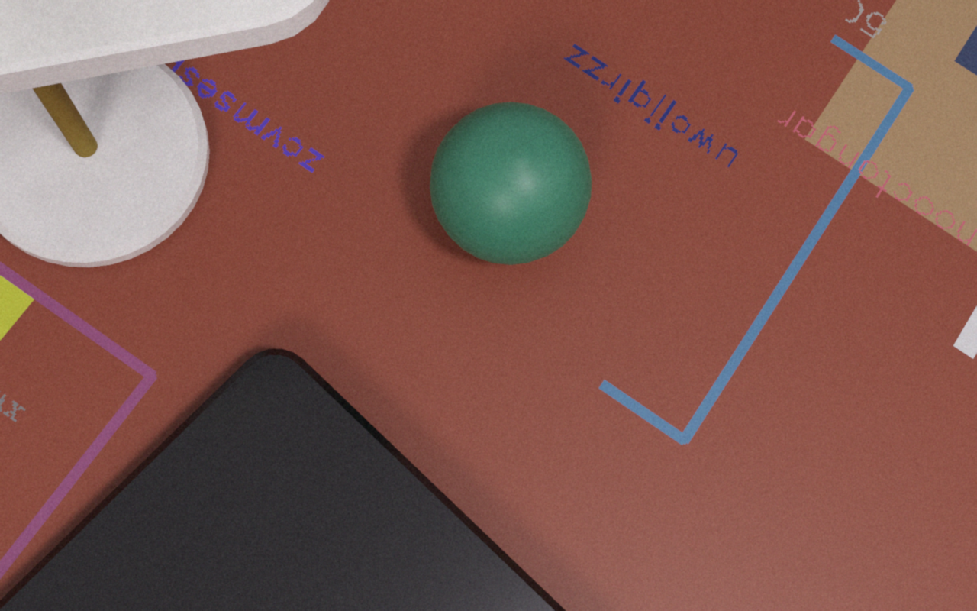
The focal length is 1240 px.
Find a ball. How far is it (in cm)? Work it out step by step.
Position in the image: (511, 183)
Edges: (430, 175), (591, 191)
Size in the image = sqrt((591 - 430)^2 + (191 - 175)^2) = 162 px
Actual size ≈ 3.9 cm
Distance from the camera = focal length * actual size / size in the image = 1240 * 3.9 / 162 = 29.9 cm
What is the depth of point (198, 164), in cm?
31.3
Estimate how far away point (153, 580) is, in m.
0.283
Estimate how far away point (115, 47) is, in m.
0.182
